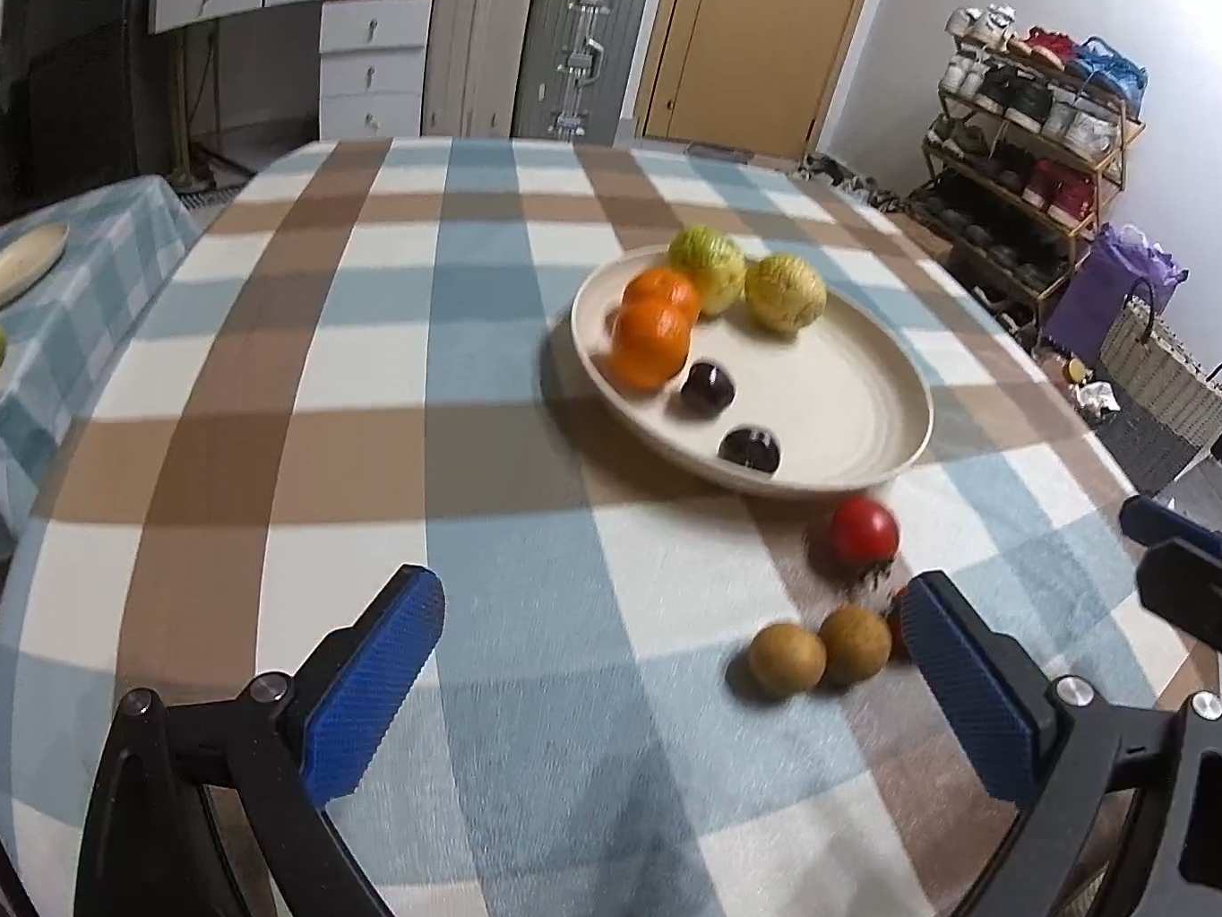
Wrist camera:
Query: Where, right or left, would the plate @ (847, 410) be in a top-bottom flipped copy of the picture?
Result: right
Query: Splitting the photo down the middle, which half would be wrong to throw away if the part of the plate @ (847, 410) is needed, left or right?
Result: right
